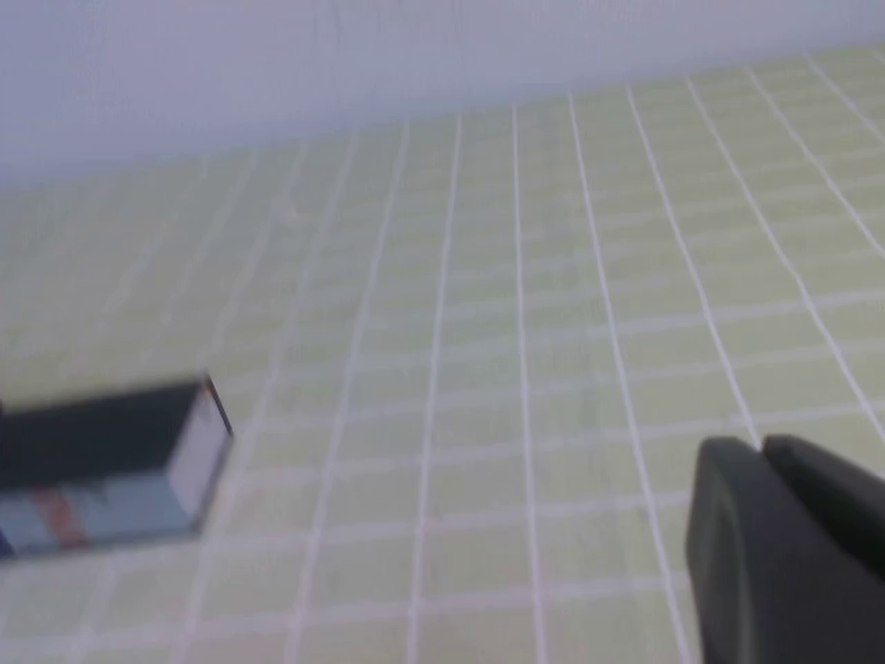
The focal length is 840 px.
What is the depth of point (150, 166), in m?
0.83
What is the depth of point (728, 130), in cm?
64.9
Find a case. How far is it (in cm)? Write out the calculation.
Pixel: (104, 457)
Endpoints: (103, 396), (123, 543)
Span in the image = sqrt((123 - 103)^2 + (543 - 396)^2) = 148 px
Actual span: about 7.5 cm
Depth = focal length * actual span / span in the image = 840 * 7.5 / 148 = 42.6 cm
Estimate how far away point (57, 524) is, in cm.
39.7
